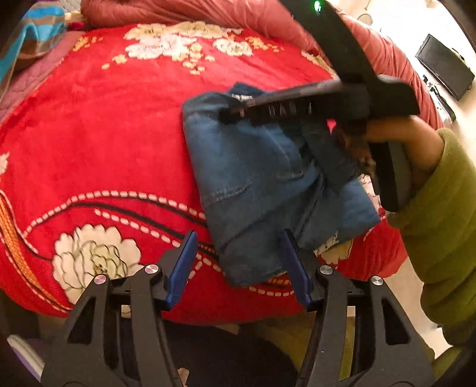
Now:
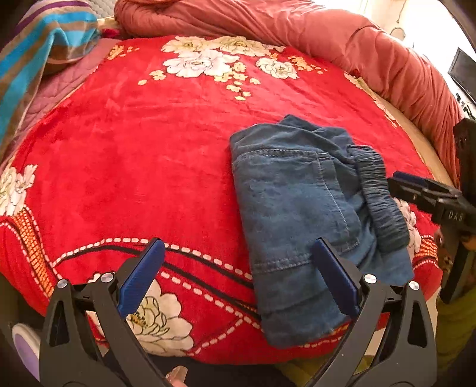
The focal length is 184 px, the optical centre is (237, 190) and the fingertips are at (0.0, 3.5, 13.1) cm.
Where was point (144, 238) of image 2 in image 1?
[105, 190]
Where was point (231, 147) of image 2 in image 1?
[182, 111]
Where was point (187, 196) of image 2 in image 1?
[145, 152]
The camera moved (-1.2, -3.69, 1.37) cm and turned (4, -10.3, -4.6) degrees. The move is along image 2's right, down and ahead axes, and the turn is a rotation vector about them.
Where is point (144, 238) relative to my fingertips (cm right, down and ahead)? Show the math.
In image 1: (105, 190)
Lens distortion: too large to triangulate
Depth by eye ≈ 13.5 cm
Right of the camera ≈ -7.7 cm
Down from the camera ≈ 3.9 cm
From the fingertips = (right, down, depth) - fingertips = (-7.7, 3.9, 13.5) - (0.0, 3.5, 13.1) = (-7.7, 0.4, 0.4) cm
Is that point where the fingertips would close? no
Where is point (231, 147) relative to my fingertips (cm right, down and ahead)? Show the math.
In image 1: (182, 111)
Lens distortion: too large to triangulate
Depth by eye ≈ 18.7 cm
Right of the camera = (x - centre x) * depth / focal length = (231 - 237) * 18.7 / 184 = -0.6 cm
Down from the camera = (y - centre y) * depth / focal length = (147 - 190) * 18.7 / 184 = -4.4 cm
From the fingertips = (right, down, depth) - fingertips = (-0.6, -4.4, 18.7) - (0.0, 3.5, 13.1) = (-0.6, -7.9, 5.6) cm
Is that point where the fingertips would close? no
